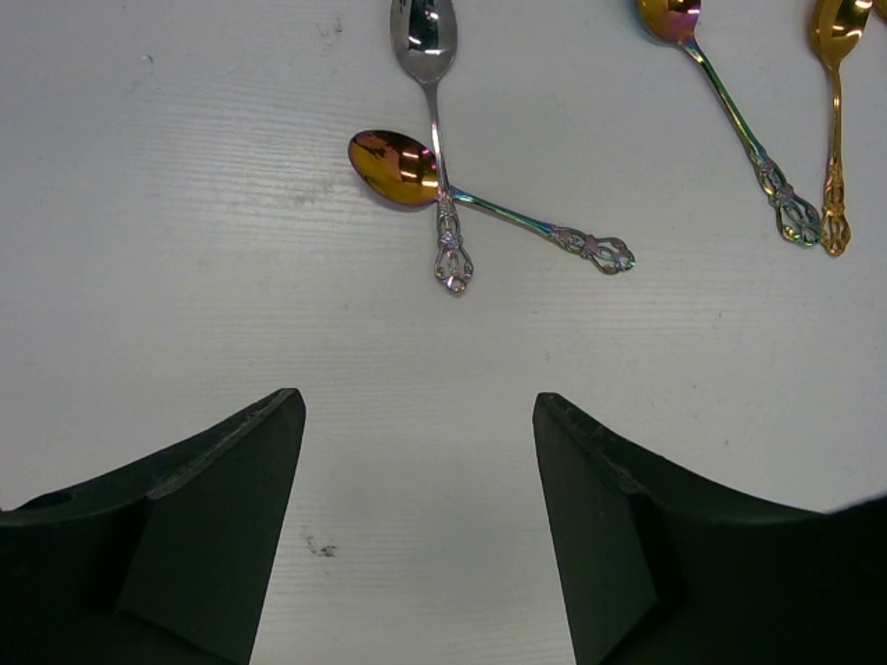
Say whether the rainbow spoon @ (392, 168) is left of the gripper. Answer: Yes
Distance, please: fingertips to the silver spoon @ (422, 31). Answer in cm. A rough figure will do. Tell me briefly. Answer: Straight-line range from the fingertips to the silver spoon @ (422, 31): 21 centimetres.
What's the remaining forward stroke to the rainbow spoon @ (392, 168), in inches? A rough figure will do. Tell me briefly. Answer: To be level with the rainbow spoon @ (392, 168), the gripper must still advance 6 inches.
